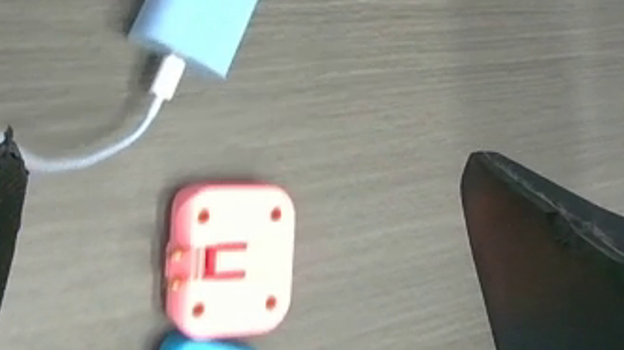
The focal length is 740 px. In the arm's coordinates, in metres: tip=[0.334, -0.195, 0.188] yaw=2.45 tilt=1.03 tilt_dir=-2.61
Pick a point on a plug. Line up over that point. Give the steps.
Plug: pixel (200, 4)
Spot straight below the gripper: (45, 145)
Gap right in the picture ≈ 0.055 m
Gap up in the picture ≈ 0.057 m
Picture right, in the arm's axes = (cos(yaw), sin(yaw)) = (cos(2.45), sin(2.45)) = (-0.770, 0.638)
Picture up, in the arm's axes = (-sin(yaw), cos(yaw)) = (-0.638, -0.770)
Move = gap right × picture right + gap up × picture up = 0.055 × (-0.770, 0.638) + 0.057 × (-0.638, -0.770) = (-0.079, -0.009) m
Goal = tip + move = (0.334, -0.195) + (-0.079, -0.009) = (0.255, -0.204) m
Length of the move = √((-0.079)² + (-0.009)²) = 0.080 m
Lined up before the move (within 0.02 m)? 0.080 ≥ 0.02, so no
